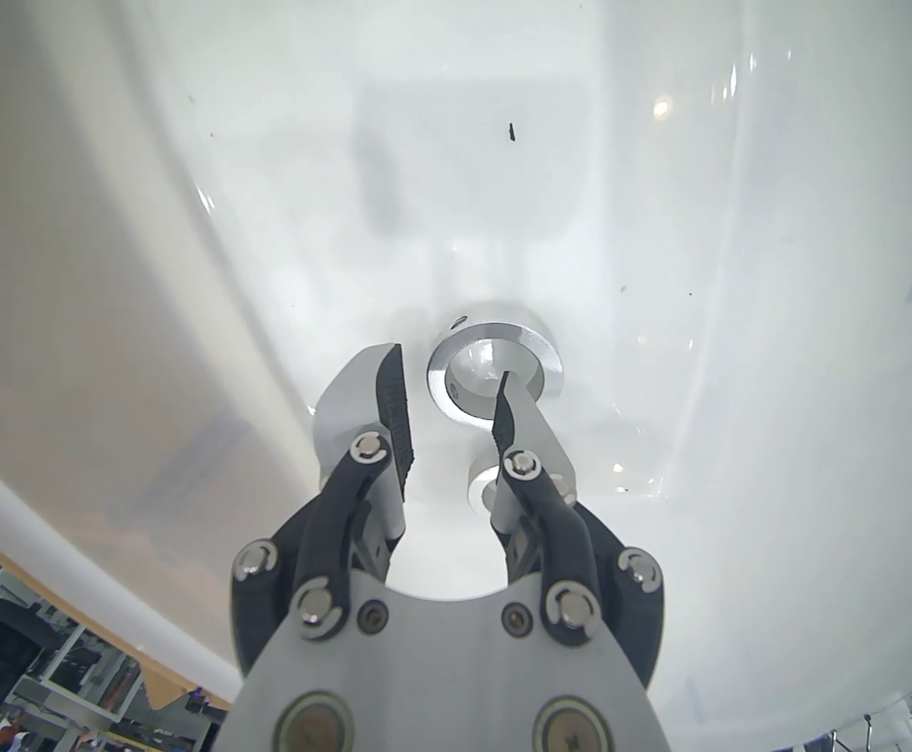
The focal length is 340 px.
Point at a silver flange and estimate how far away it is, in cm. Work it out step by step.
Location: (489, 340)
Opposite edges: (429, 392), (551, 335)
Span in pixels = sqrt((551 - 429)**2 + (392 - 335)**2) = 135 px
Physical span ~ 4.9 cm
Depth = focal length * physical span / span in pixels = 340 * 4.9 / 135 = 12.3 cm
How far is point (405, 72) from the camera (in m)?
0.092
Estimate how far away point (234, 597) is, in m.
0.065
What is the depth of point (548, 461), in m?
0.092
